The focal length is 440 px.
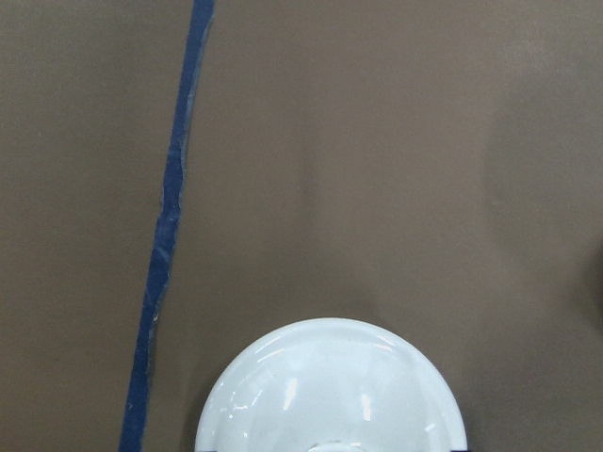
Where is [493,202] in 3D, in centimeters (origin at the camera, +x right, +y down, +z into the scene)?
(8.4, -1.1, 19.2)

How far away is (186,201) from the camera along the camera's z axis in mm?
191

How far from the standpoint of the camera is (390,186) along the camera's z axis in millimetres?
192

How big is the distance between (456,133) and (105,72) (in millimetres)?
157

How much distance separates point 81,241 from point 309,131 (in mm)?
111

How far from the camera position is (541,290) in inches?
7.50

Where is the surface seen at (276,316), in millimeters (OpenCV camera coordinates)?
(-11, 39, 190)

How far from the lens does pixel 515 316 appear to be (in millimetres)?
190

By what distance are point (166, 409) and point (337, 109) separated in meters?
0.150

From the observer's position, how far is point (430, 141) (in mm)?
192

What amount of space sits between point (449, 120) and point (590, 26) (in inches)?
3.01

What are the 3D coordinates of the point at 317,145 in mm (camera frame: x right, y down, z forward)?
(7, -36, 192)

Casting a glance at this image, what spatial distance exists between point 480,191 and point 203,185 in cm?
12.1

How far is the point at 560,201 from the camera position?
192 millimetres

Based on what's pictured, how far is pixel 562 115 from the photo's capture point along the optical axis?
0.193 metres

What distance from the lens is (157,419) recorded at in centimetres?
18.8

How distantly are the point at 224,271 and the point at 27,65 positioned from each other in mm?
127

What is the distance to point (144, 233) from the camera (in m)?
0.191
